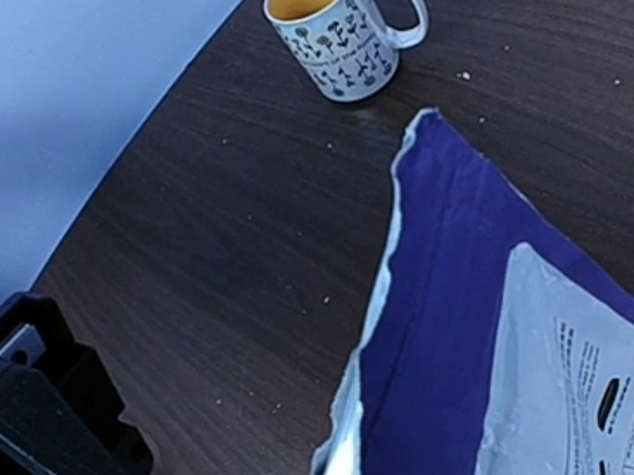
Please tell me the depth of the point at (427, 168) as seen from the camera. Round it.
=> around 12 cm
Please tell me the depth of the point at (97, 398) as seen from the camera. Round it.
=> around 17 cm
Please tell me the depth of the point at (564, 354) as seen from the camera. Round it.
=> around 15 cm
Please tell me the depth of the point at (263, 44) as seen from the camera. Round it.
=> around 67 cm
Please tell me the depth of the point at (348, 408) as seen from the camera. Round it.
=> around 10 cm
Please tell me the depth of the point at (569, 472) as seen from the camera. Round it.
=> around 13 cm
